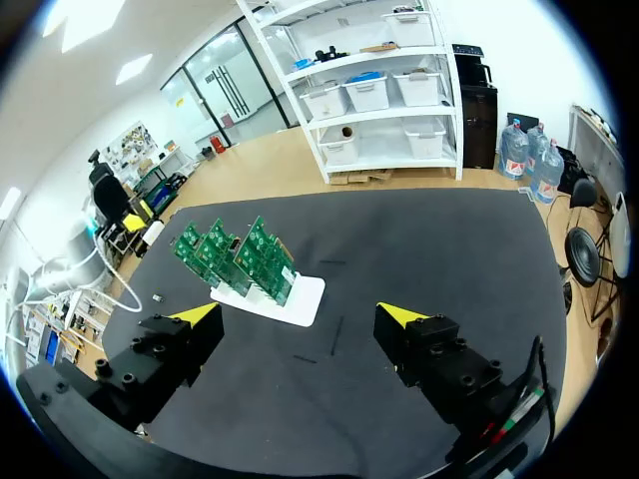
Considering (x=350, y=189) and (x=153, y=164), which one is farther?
(x=153, y=164)

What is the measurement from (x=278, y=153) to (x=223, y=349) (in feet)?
8.919

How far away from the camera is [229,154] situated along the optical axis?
365.4 centimetres

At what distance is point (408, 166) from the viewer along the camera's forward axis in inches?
53.82

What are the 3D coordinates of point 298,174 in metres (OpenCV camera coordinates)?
(-0.080, -0.592, 2.089)

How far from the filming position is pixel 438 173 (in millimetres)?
1389

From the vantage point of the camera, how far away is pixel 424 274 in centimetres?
26.1

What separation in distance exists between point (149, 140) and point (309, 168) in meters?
3.582

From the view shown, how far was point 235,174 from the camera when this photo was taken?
277.4 cm

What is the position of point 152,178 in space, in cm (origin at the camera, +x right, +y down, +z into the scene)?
(-294.1, -104.0, 315.9)

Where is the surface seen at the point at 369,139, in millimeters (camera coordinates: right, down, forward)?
(578, -842, 1712)

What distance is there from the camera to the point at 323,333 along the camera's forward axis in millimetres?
263

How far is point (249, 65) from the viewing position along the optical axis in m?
2.559

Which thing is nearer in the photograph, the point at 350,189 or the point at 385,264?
the point at 385,264

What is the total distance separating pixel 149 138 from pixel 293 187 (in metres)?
3.594

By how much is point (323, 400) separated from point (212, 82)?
4.394 m

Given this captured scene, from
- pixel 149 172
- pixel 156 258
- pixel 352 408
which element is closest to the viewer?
pixel 352 408

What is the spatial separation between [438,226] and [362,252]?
0.140 m

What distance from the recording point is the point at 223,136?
3861mm

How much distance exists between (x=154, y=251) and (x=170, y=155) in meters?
4.026

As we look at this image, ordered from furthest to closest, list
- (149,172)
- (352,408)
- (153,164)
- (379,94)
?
(153,164), (149,172), (379,94), (352,408)

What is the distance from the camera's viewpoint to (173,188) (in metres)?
3.332
